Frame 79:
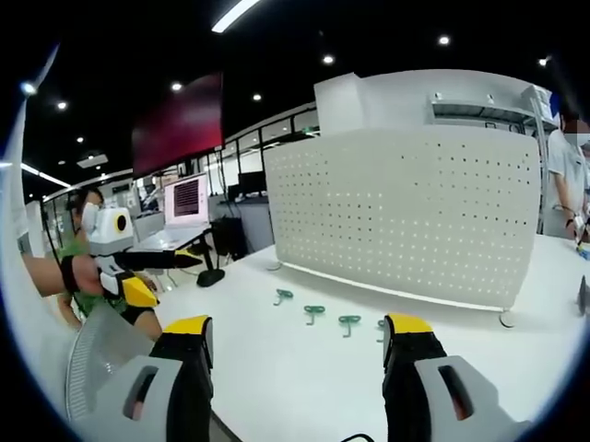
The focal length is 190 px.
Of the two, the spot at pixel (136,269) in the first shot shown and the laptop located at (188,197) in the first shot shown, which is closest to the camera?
The spot at pixel (136,269) in the first shot shown is the nearer one.
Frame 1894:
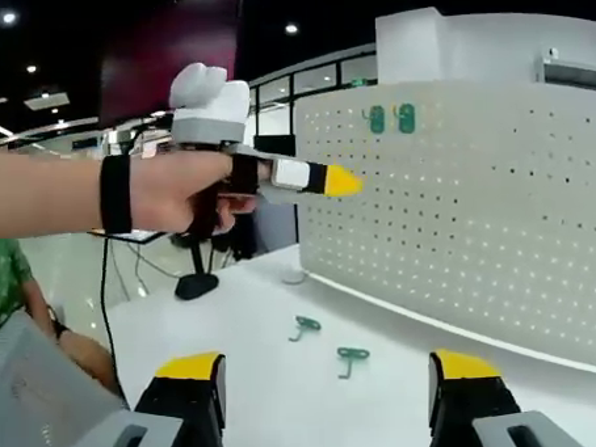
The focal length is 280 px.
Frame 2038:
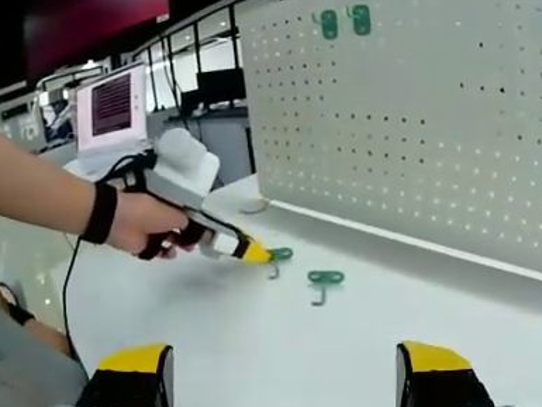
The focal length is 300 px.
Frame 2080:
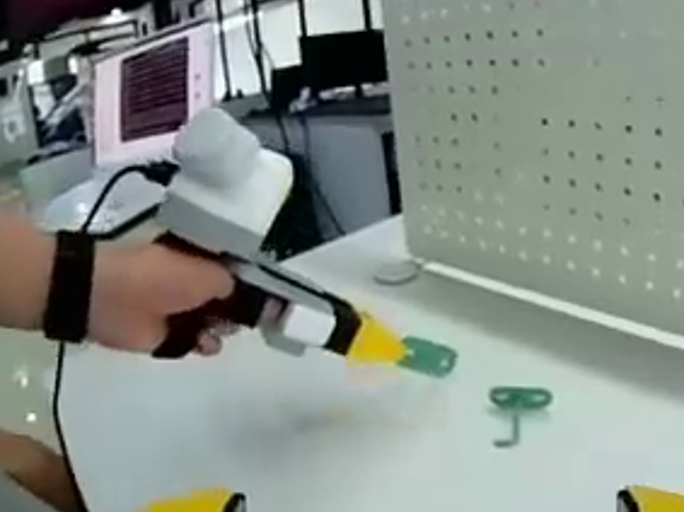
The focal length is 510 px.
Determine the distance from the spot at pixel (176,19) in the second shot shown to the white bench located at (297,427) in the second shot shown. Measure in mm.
930 millimeters
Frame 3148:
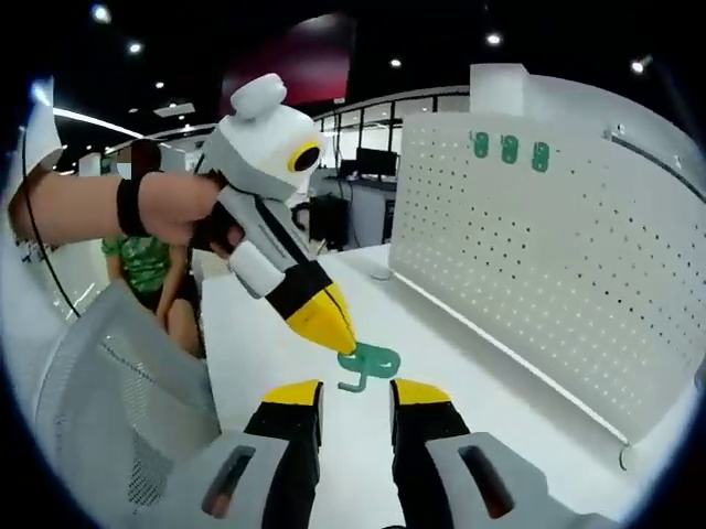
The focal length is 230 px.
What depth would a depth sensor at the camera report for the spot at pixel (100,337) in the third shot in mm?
I'd say 292 millimeters.
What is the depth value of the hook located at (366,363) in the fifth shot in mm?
154 millimeters, roughly.
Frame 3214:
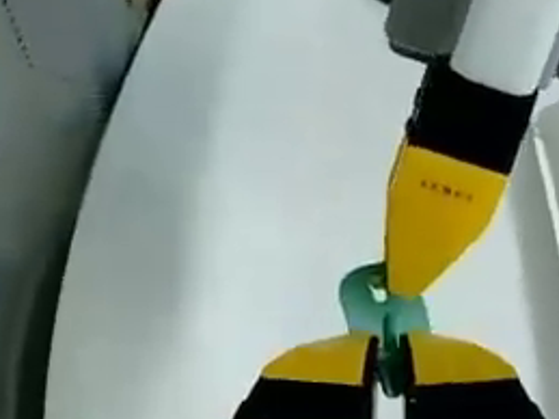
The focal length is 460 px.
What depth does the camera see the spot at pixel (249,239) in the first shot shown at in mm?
Estimated at 2674 millimeters.
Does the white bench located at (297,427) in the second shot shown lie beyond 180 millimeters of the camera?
Yes.
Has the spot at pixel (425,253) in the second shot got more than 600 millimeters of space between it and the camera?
No.
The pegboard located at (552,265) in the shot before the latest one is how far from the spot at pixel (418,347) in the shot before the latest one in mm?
About 242 millimeters, straight-line.
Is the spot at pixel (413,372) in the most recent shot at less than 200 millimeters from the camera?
Yes.
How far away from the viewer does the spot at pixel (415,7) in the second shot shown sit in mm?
Depth: 2164 millimeters.
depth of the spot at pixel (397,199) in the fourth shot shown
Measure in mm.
Approximately 2388 millimeters.
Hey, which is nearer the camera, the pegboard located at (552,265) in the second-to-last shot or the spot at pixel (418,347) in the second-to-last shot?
The pegboard located at (552,265) in the second-to-last shot, I think.
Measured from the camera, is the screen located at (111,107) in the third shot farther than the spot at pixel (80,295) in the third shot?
Yes.
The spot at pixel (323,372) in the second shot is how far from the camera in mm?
I'd say 319 millimeters.
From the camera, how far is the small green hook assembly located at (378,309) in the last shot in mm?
It's about 130 millimeters away.
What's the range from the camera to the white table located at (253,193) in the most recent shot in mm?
It's roughly 280 millimeters from the lens.
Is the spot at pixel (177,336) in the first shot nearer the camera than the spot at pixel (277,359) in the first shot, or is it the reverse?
The closer one is the spot at pixel (177,336) in the first shot.
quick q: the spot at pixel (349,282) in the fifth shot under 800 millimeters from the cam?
Yes.
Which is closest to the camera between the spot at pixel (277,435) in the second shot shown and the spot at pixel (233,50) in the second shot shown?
The spot at pixel (277,435) in the second shot shown, by the look of it.
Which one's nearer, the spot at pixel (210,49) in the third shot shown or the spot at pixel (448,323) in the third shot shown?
The spot at pixel (448,323) in the third shot shown sits closer.
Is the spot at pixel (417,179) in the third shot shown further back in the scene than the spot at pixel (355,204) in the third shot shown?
No.
